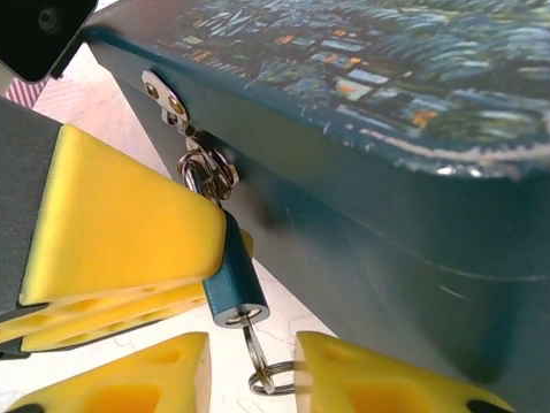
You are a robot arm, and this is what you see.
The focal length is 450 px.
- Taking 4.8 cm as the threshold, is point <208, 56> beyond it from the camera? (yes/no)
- Yes
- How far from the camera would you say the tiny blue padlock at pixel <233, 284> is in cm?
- Approximately 10.2 cm
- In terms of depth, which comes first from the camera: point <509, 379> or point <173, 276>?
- Point <509, 379>
